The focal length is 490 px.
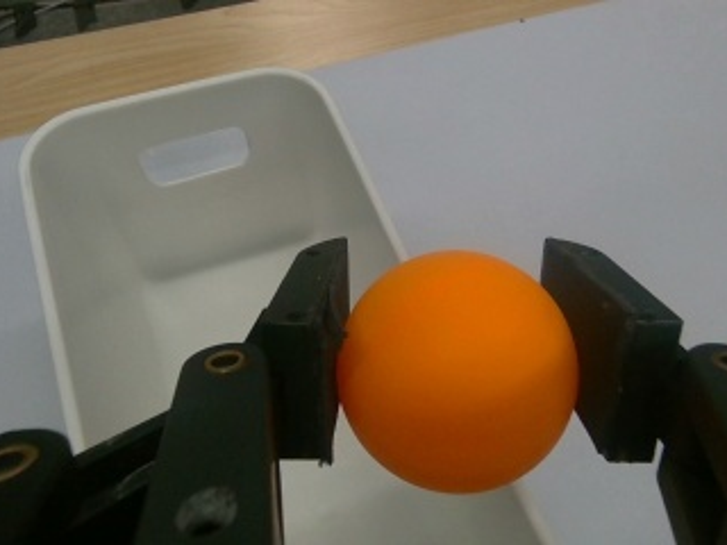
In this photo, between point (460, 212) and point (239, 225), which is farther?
point (460, 212)

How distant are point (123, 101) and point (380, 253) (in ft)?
0.329

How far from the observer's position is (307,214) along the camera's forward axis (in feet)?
0.803

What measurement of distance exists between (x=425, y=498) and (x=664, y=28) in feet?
1.212

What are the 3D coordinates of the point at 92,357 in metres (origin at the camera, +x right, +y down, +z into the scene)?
(-0.081, 0.026, 0.153)

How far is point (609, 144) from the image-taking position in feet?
0.980

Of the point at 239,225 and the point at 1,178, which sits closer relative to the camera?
the point at 239,225

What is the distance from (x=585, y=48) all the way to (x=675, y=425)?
0.342m

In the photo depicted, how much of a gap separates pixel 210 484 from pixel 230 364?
25mm

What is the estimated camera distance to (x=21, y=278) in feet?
0.837

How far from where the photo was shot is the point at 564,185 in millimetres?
284

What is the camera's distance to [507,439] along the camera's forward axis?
7.7 centimetres

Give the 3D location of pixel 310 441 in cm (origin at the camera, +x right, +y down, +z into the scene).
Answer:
(-0.9, 2.8, 8.3)

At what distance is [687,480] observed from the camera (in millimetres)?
67

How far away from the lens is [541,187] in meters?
0.283

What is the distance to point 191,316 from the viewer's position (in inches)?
9.43

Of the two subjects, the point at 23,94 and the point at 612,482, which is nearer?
the point at 612,482
